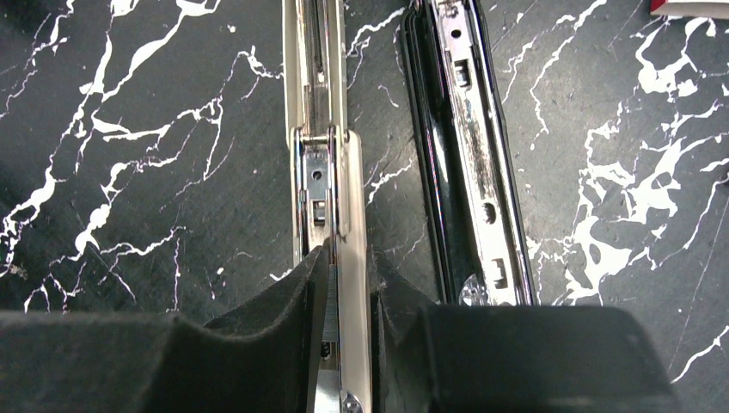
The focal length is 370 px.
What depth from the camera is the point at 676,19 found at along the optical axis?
0.530ft

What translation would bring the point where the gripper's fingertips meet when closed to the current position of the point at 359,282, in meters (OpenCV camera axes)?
(0.005, 0.015, 0.019)

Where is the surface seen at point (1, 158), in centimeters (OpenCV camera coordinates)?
(-19.3, -2.7, 19.5)

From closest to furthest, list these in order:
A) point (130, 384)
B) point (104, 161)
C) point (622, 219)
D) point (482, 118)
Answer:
point (130, 384) < point (482, 118) < point (622, 219) < point (104, 161)

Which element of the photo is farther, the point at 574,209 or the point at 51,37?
the point at 51,37

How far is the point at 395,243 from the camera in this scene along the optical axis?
177 millimetres

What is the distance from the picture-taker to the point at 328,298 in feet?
0.516

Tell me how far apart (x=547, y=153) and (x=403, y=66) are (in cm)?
7.7

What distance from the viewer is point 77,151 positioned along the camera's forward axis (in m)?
0.191

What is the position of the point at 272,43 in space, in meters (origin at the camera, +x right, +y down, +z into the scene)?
(-0.045, -0.081, 0.179)

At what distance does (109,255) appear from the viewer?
0.191 metres

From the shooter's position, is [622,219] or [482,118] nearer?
[482,118]

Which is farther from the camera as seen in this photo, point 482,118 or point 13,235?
point 13,235

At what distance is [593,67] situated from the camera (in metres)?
0.165

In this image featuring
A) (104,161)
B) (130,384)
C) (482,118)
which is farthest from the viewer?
(104,161)

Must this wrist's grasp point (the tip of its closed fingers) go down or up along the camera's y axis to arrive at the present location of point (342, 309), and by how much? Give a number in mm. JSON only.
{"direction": "down", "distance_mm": 25}

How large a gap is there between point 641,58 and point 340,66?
0.437 ft

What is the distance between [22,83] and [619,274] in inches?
12.21

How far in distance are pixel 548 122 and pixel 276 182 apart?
0.425ft

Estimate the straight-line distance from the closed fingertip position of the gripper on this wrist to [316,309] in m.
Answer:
0.028

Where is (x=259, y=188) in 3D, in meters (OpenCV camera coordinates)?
(-0.052, -0.011, 0.182)

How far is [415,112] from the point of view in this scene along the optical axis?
16.9cm

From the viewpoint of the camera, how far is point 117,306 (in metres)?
0.192

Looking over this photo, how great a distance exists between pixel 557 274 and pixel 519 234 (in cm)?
3.9

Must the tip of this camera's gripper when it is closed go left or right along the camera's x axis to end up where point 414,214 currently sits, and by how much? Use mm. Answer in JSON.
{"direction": "right", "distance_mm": 31}

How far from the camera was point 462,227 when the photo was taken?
162 millimetres

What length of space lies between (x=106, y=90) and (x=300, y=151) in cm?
11.8
